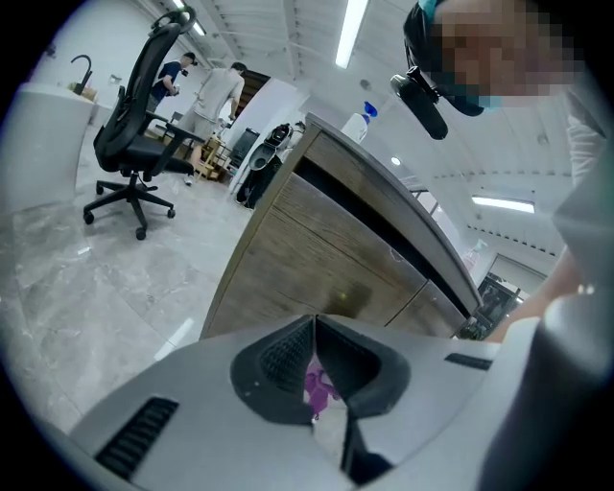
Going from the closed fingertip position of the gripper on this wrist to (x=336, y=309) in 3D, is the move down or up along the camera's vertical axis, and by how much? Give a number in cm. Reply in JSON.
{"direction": "down", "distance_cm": 8.3}

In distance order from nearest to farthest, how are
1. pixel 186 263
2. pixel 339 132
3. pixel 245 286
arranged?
pixel 339 132, pixel 245 286, pixel 186 263

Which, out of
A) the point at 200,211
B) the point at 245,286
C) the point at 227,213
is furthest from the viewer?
the point at 227,213

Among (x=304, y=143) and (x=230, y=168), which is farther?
(x=230, y=168)

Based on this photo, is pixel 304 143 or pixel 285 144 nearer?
pixel 304 143

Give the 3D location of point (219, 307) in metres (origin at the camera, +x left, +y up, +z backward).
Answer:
(0.205, -0.140, -0.270)

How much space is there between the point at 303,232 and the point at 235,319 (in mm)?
254

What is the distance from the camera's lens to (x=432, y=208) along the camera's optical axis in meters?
4.942

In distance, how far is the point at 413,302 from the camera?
0.292 metres

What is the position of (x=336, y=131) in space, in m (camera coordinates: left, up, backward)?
(-0.037, 0.170, -0.183)

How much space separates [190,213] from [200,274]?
78.5 centimetres

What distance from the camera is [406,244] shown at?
24.8cm

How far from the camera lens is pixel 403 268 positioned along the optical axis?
0.865 feet

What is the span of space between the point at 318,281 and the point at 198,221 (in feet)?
4.337

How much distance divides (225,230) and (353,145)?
1375mm

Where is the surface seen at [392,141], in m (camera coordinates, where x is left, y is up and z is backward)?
(-1.758, 2.241, -2.486)

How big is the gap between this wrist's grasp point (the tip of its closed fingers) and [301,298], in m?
0.171

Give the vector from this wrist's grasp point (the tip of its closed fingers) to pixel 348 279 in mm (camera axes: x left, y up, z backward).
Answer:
(-61, -14, -152)

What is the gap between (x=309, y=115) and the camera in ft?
0.575

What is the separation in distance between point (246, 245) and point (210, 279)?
0.668m

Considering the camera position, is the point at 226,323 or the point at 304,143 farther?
the point at 226,323

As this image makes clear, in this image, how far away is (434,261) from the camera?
0.851 feet

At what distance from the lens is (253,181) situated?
210.8cm

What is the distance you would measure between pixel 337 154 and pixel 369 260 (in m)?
0.189

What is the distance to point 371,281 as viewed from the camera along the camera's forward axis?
10.50 inches

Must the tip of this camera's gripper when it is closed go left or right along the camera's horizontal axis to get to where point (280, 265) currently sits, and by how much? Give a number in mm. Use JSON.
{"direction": "left", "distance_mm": 63}

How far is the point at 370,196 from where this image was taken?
8.56 inches
